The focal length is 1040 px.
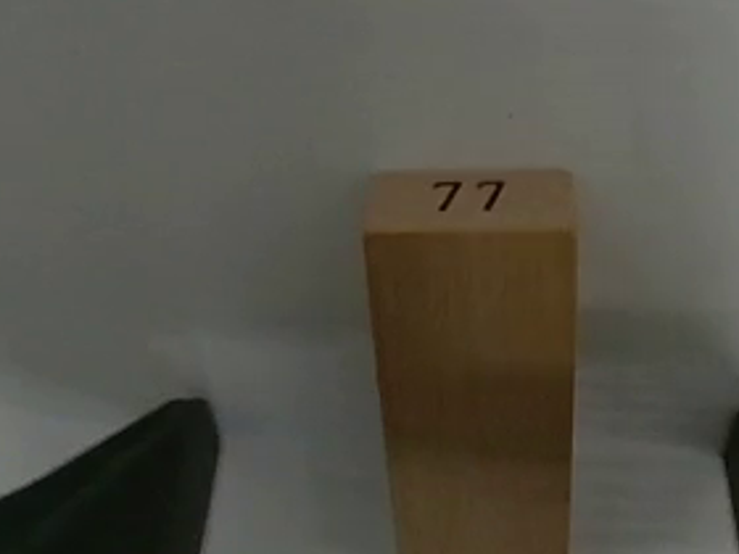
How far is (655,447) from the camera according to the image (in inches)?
5.78

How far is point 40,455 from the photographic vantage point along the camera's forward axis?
16.0 cm

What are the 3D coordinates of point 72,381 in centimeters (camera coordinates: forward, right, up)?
(15.1, -4.1, -1.5)

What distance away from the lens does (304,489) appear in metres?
0.16

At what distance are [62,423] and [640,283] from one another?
0.09 m

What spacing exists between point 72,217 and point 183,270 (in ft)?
0.05

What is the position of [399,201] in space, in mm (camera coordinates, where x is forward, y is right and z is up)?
(121, 4, 9)

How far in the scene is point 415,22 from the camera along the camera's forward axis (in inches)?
4.58

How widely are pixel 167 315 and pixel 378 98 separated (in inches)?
1.72

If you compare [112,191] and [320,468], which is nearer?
[112,191]

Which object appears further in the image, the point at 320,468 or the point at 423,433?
the point at 320,468

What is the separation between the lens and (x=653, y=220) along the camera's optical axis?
127 mm

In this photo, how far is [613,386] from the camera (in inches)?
5.58

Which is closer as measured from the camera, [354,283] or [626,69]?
[626,69]

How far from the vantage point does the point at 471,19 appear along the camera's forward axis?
11.5 centimetres

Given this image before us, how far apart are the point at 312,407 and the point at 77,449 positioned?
0.04 m

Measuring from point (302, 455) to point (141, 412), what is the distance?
0.02m

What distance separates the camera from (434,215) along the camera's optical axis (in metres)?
0.12

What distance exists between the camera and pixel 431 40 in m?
0.12

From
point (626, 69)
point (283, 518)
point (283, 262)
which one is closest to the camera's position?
point (626, 69)

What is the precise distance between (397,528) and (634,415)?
0.04 m

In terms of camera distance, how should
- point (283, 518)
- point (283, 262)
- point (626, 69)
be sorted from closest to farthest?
point (626, 69) → point (283, 262) → point (283, 518)

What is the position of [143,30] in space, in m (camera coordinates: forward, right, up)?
(0.121, -0.025, 0.028)
